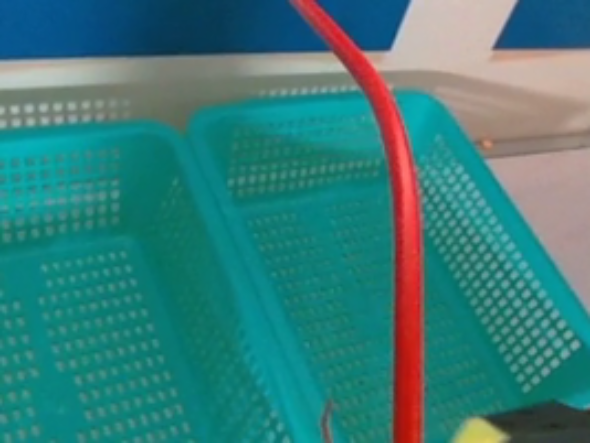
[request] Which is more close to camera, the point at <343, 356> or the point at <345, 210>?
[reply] The point at <343, 356>
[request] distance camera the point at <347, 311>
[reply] Approximately 701mm
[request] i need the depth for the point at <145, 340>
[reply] Approximately 637mm
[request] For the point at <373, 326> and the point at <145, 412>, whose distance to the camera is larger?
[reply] The point at <373, 326>
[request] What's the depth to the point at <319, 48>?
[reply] Approximately 723mm
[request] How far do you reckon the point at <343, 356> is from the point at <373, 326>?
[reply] Approximately 44mm
